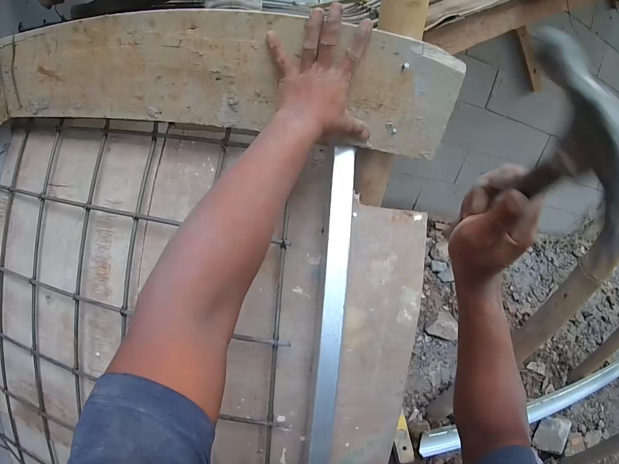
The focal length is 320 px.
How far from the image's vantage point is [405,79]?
391 mm

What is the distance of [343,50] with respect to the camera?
358 mm

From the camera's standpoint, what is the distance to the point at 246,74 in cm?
39.6

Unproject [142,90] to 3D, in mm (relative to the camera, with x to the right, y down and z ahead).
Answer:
(-256, -214, 406)

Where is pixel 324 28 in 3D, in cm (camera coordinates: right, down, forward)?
(1.9, -25.5, 34.3)

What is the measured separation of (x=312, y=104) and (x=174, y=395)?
0.320m

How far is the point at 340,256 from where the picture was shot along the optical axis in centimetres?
45.6

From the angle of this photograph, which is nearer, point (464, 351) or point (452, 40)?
point (464, 351)

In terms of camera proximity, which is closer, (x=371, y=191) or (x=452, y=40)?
(x=452, y=40)

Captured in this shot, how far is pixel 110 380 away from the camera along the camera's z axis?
6.40 inches

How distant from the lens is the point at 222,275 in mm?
231

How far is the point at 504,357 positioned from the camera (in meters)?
0.270

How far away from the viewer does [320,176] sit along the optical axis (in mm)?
536

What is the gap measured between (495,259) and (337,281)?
25.0 centimetres

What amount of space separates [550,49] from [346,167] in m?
0.368

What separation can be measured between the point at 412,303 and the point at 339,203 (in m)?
0.225

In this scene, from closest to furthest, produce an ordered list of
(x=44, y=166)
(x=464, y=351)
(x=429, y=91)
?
(x=464, y=351) → (x=429, y=91) → (x=44, y=166)

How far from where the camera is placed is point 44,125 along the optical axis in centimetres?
47.8

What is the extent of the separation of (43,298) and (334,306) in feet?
1.810

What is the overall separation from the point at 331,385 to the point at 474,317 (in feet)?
0.785

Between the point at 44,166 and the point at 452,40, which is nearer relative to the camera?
the point at 452,40

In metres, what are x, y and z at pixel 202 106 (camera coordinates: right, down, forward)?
(-0.159, -0.185, 0.428)

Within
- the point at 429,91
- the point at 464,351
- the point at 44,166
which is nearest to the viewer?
the point at 464,351
